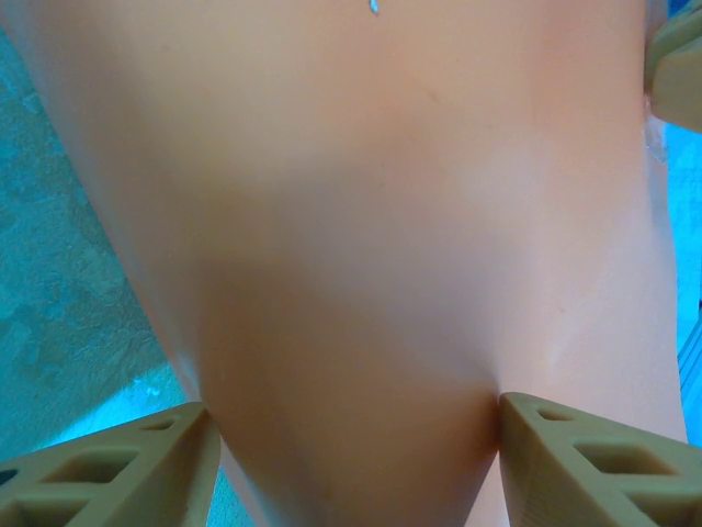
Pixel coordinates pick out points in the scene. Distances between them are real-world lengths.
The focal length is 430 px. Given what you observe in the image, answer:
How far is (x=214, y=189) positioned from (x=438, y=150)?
0.052m

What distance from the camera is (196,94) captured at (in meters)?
0.083

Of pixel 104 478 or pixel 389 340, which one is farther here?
pixel 389 340

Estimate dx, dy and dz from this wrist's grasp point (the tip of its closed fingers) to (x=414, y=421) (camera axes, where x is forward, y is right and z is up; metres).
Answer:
(0.003, 0.014, -0.002)

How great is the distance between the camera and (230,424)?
94mm

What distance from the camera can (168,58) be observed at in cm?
8.1

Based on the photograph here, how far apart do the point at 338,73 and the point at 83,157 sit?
55 millimetres

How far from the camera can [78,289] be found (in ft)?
0.306

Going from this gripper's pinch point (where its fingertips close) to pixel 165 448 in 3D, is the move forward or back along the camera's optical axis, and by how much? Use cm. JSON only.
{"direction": "back", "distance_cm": 2.2}

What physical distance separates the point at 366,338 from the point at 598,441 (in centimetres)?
4.6

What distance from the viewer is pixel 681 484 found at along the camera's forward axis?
59 millimetres

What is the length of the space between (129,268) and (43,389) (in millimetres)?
31

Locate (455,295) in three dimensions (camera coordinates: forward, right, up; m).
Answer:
(0.104, 0.026, -0.009)

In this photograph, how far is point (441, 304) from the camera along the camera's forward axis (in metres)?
0.101

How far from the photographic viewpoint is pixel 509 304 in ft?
0.375

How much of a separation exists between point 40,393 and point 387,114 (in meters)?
0.097

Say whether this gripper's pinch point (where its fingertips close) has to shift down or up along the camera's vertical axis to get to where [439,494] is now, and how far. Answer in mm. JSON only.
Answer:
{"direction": "down", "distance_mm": 21}

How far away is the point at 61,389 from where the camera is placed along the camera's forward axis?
94 millimetres

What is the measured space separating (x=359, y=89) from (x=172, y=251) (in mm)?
52

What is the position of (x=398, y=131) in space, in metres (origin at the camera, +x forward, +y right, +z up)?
(0.096, 0.012, 0.029)

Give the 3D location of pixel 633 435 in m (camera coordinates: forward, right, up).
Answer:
(0.071, 0.048, -0.029)

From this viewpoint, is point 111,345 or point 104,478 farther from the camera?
point 111,345

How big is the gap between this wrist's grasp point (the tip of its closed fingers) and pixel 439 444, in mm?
23

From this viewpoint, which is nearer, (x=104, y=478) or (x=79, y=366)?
(x=104, y=478)

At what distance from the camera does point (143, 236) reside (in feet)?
0.294
